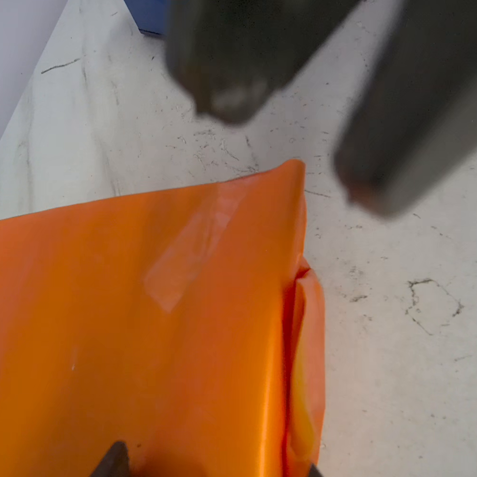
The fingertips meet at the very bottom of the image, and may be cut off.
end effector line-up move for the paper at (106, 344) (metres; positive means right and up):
-0.037, 0.017
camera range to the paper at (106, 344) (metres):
0.115
